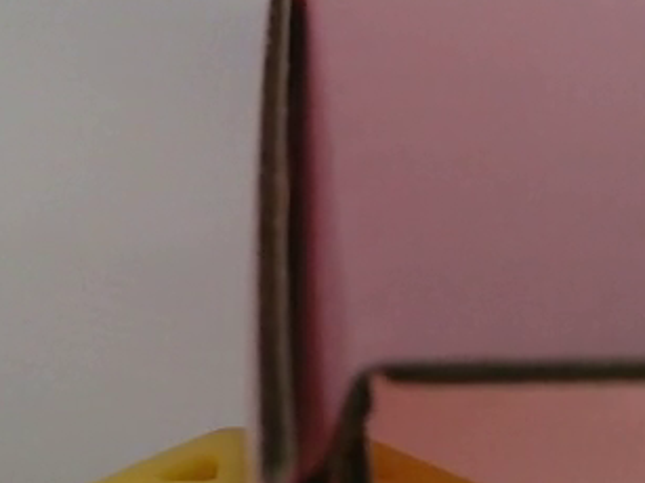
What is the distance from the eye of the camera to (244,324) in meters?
0.27

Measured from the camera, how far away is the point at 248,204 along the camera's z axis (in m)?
0.29

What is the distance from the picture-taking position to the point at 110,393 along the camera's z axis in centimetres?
25.0

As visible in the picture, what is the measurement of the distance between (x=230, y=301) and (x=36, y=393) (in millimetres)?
67

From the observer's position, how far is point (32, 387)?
0.24 meters

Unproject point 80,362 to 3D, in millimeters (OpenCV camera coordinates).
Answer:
(-73, 36, 250)

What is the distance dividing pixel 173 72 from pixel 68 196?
0.06 m

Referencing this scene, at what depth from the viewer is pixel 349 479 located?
0.268 ft

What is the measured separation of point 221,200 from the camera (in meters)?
0.29

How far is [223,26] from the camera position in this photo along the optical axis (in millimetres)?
316

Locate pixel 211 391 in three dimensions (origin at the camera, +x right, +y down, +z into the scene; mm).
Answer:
(-35, 46, 259)

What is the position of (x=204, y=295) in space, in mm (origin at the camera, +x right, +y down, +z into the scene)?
(-39, 17, 271)

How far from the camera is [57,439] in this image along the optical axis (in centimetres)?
24.0

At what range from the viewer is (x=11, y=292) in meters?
0.25
